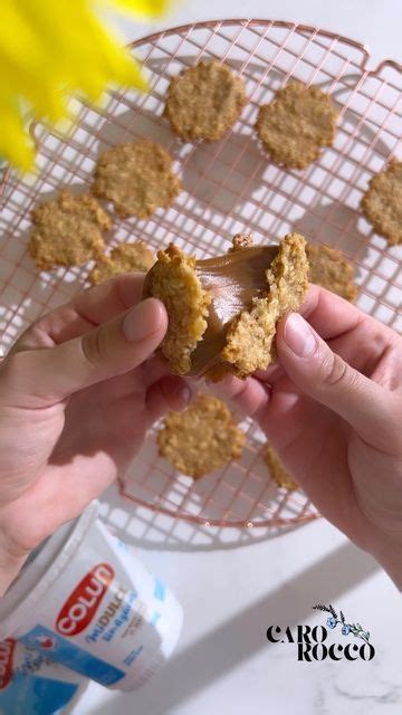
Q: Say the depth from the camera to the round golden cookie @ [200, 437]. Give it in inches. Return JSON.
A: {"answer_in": 26.9}
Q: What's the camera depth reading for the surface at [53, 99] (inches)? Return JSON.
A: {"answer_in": 11.2}
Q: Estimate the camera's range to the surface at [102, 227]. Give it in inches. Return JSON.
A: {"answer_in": 26.8}
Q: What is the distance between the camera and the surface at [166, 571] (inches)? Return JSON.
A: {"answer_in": 26.8}
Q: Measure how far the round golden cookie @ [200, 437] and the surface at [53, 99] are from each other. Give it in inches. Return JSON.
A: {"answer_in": 16.5}
